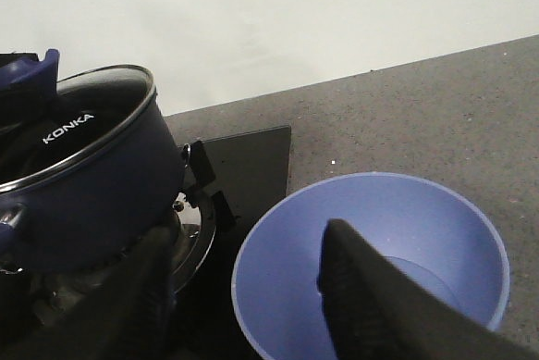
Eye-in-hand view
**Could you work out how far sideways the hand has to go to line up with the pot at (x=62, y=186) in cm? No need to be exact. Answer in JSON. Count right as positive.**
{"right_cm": -12}

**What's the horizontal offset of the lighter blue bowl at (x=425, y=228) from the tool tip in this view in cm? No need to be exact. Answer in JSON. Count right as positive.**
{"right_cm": 12}

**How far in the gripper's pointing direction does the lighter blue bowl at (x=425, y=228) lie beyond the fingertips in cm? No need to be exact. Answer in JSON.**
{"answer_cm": 16}

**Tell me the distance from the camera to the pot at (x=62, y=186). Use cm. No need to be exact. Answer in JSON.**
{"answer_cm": 30}

